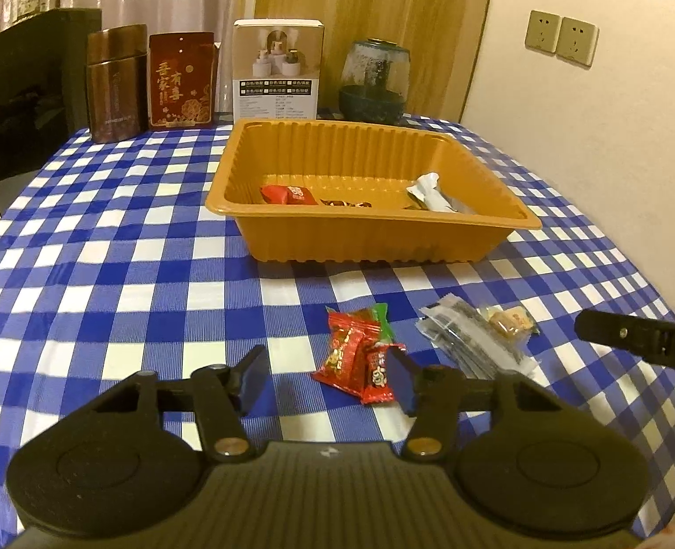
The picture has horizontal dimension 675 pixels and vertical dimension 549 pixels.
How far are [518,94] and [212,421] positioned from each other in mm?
732

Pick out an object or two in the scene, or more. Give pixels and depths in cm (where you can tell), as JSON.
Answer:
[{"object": "small tan candy", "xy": [508, 324], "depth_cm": 22.4}, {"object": "glass dome jar", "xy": [375, 81]}, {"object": "red gift box", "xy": [182, 81], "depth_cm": 40.8}, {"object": "clear dark-printed packet", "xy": [474, 341]}, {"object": "orange plastic tray", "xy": [372, 239], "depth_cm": 24.6}, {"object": "red packet", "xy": [288, 195], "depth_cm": 28.1}]

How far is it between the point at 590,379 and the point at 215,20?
1515 millimetres

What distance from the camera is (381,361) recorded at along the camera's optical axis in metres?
0.188

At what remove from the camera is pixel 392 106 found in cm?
52.4

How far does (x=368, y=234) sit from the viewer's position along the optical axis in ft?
0.790

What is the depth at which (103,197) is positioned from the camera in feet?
0.969

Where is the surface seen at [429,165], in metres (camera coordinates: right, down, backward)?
(0.119, -0.139, -0.397)

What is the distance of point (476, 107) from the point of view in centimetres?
65.6

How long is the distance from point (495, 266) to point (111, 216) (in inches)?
15.24

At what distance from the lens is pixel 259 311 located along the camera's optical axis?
22.3 centimetres

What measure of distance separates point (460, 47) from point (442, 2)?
11.8 centimetres

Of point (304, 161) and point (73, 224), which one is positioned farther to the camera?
point (304, 161)

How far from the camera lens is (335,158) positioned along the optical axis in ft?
1.232

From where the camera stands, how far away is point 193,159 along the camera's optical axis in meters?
0.386

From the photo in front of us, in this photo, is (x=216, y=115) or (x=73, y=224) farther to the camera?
(x=216, y=115)

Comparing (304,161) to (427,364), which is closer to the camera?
(427,364)

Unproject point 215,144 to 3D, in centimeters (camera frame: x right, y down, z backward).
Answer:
(-17.6, -18.8, -42.9)
